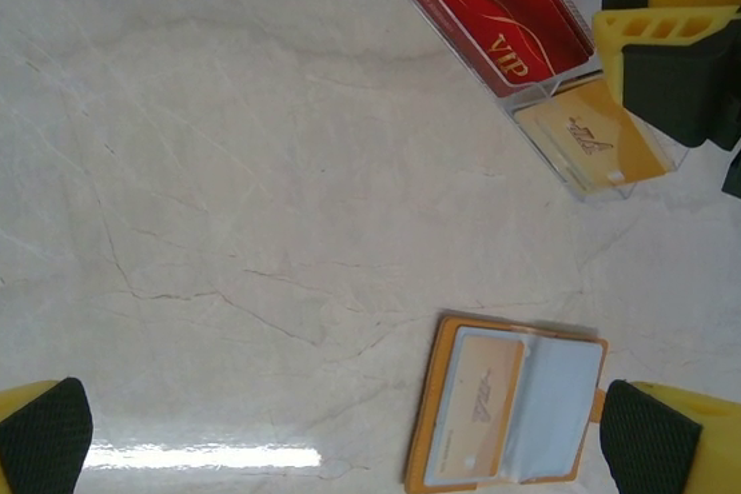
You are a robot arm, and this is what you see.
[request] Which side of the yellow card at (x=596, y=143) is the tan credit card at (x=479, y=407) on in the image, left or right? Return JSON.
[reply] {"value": "left"}
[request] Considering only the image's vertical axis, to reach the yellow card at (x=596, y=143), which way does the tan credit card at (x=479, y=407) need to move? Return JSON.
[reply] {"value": "up"}
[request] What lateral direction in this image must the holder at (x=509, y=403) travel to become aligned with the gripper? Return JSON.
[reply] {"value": "left"}
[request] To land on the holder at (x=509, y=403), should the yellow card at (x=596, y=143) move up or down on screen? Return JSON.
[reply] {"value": "down"}
